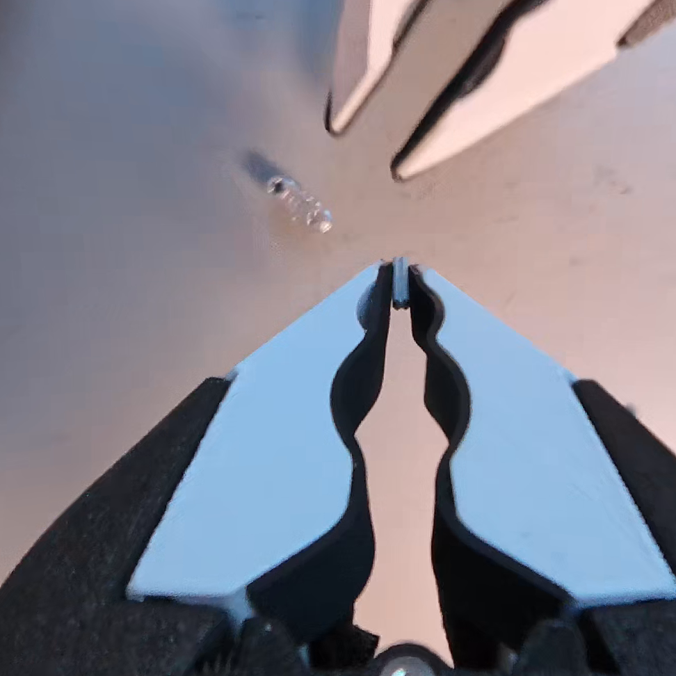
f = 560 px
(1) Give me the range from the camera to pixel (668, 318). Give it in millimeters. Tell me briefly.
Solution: Measured from the camera, pixel (668, 318) is 198 mm away.
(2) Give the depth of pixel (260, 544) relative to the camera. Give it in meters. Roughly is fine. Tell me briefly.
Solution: The camera is separated from pixel (260, 544) by 0.07 m.
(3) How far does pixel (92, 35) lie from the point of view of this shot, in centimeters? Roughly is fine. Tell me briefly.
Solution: From where the picture was taken, pixel (92, 35) is about 19 cm away.
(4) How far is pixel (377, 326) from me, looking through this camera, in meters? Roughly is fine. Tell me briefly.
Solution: Looking through the camera, pixel (377, 326) is about 0.12 m away.
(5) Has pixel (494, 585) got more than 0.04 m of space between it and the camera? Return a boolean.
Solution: true
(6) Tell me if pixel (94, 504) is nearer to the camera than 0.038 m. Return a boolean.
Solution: false
